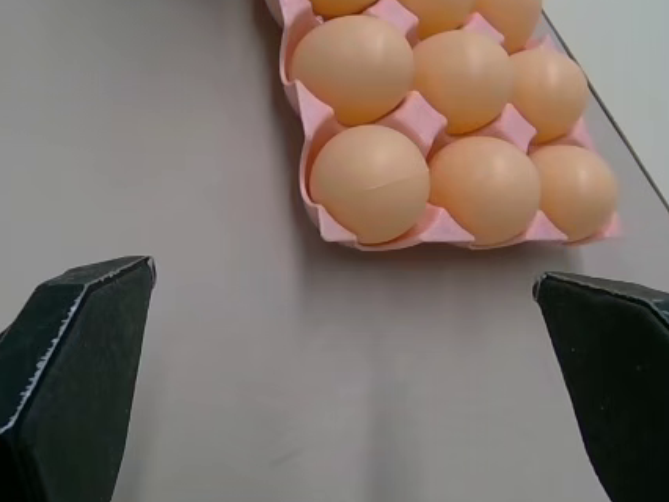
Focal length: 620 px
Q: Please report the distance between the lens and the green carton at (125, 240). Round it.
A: This image doesn't seem to have a green carton in it.
Q: Find the carton. Give the pixel, then the depth in cm.
A: (437, 239), 21 cm
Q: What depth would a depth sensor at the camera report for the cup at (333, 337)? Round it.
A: I can't find the cup in this picture.
Q: Compute the depth of the spot at (407, 394) in camera coordinates. Round it.
A: 20 cm
